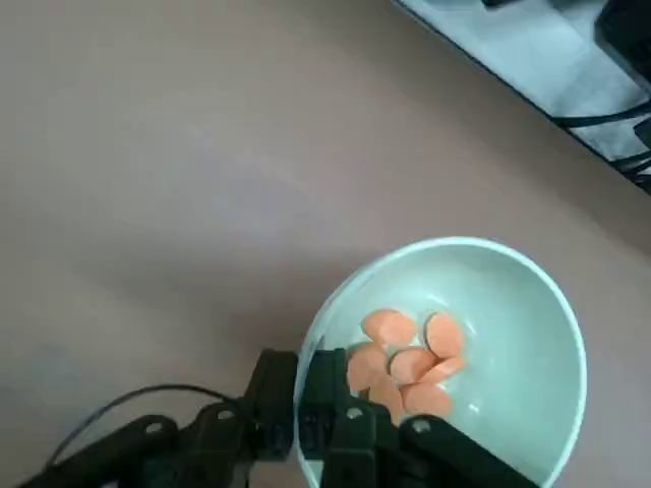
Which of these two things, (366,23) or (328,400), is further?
(366,23)

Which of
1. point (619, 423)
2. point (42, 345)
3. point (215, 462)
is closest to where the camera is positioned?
point (215, 462)

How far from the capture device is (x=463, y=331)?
0.187 meters

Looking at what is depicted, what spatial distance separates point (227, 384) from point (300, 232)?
10.4 centimetres

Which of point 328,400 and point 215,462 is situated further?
point 328,400

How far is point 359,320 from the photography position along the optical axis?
18.0 centimetres

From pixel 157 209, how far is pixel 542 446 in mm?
229

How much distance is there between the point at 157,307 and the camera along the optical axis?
23.5 centimetres

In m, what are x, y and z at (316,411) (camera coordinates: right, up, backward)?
(-0.003, -0.046, -0.111)

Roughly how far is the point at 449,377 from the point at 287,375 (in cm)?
9.7

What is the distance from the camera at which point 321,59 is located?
252mm

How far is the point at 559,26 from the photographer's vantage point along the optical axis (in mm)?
274

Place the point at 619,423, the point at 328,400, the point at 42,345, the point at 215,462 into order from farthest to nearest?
1. the point at 619,423
2. the point at 42,345
3. the point at 328,400
4. the point at 215,462

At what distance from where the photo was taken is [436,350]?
18.4 centimetres

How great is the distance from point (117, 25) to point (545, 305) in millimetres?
277

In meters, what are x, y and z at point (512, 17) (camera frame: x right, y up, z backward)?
(0.126, 0.159, -0.268)

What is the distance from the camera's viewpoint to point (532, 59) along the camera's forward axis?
0.902ft

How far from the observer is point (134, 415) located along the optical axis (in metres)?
0.232

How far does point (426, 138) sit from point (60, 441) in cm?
29.0

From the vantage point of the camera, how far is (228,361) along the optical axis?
0.240m

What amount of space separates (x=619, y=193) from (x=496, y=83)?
12.1 cm

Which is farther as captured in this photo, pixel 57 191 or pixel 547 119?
pixel 547 119

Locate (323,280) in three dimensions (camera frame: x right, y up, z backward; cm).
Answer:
(-0.3, -2.0, -25.0)
